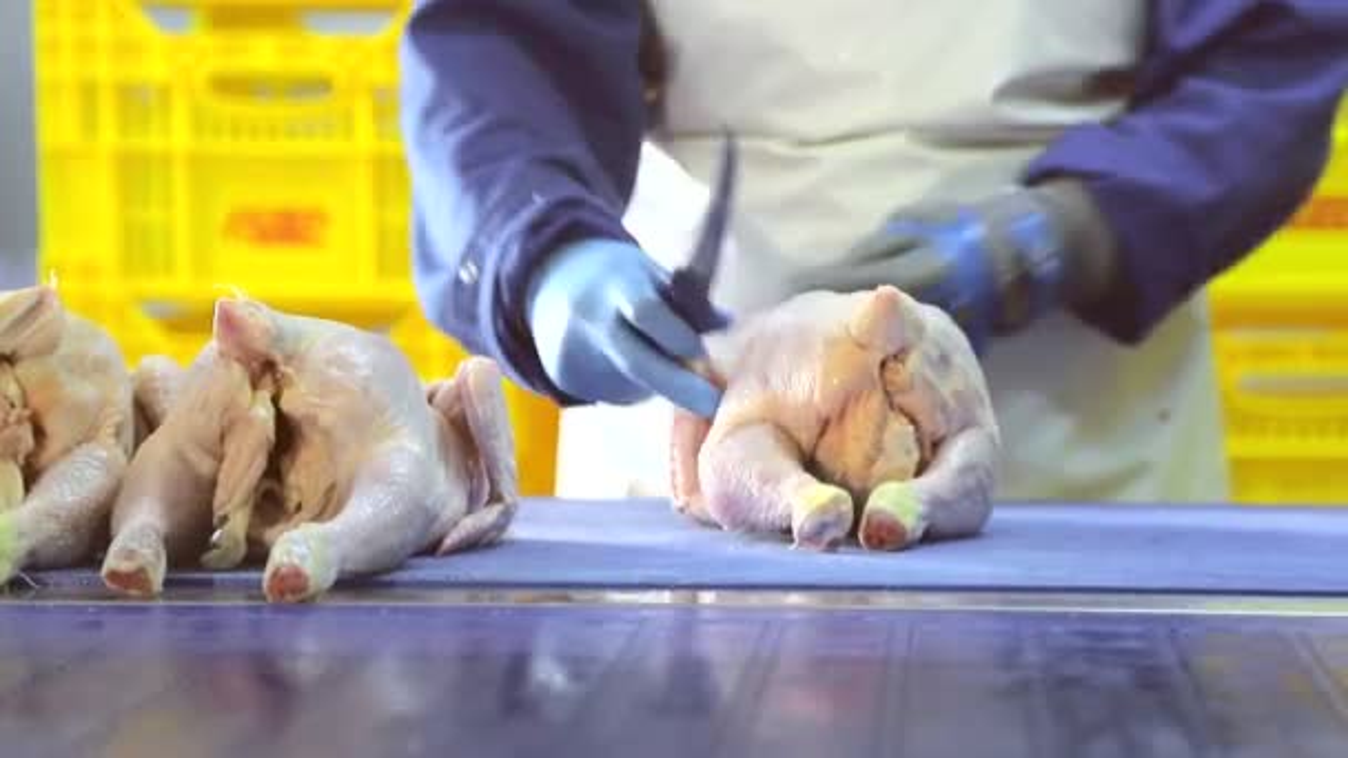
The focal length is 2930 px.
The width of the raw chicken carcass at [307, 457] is 21 centimeters.
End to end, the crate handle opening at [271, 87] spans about 12 centimeters.
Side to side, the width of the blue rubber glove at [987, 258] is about 10 centimeters.
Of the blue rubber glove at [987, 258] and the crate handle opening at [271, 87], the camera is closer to the blue rubber glove.
